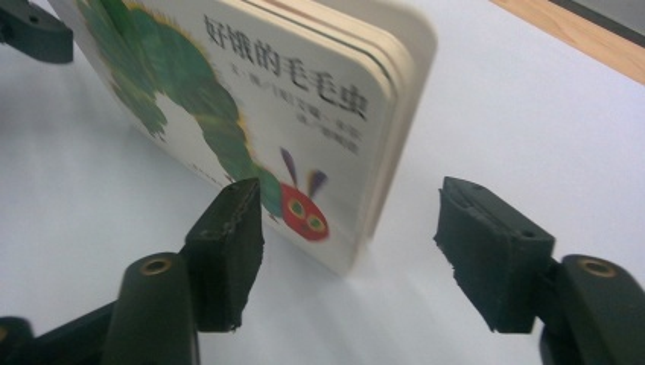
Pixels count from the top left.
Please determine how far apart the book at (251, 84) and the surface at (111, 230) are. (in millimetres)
Around 135 millimetres, point to point.

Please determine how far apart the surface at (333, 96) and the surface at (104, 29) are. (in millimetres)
Around 137 millimetres, point to point.

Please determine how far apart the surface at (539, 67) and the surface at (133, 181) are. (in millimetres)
Around 317 millimetres, point to point.

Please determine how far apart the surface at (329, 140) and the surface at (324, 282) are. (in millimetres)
Around 92 millimetres, point to point.

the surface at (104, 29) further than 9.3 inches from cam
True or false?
False

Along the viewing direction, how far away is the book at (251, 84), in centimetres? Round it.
It's 11 centimetres away.

